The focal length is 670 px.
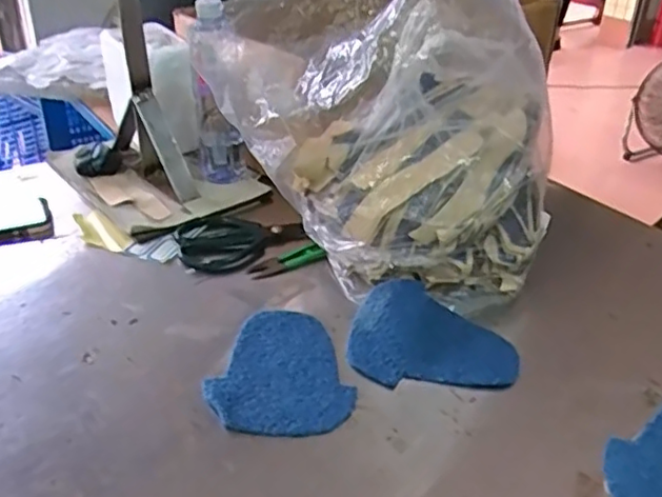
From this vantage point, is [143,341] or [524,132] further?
[524,132]

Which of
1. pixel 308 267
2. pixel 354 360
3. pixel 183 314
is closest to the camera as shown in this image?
pixel 354 360

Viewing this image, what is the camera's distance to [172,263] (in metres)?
0.78

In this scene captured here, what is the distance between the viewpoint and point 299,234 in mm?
825

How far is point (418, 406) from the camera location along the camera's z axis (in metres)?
0.58

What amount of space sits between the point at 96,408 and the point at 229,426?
0.394 feet

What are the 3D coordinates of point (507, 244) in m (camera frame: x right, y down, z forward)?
(0.185, -0.004, 0.711)

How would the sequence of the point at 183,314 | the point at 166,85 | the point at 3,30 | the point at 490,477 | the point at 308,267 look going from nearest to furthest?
the point at 490,477 < the point at 183,314 < the point at 308,267 < the point at 166,85 < the point at 3,30

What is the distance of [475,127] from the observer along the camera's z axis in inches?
28.11

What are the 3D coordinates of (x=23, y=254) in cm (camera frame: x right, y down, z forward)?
(-38.6, 0.7, 82.5)

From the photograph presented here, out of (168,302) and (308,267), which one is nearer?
(168,302)

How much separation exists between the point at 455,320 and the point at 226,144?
44.8cm

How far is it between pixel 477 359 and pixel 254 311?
0.23 meters

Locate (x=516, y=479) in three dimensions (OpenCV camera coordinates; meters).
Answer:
(0.141, 0.176, 0.518)

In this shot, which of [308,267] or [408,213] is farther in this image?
[308,267]

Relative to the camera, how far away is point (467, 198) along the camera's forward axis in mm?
688

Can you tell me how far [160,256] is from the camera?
78.5 centimetres

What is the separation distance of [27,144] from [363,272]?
183.7cm

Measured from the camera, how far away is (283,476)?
514mm

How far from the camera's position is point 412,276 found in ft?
2.35

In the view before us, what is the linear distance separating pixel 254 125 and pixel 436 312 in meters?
0.27

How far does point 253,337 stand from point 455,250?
8.75 inches

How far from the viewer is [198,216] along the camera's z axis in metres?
0.85
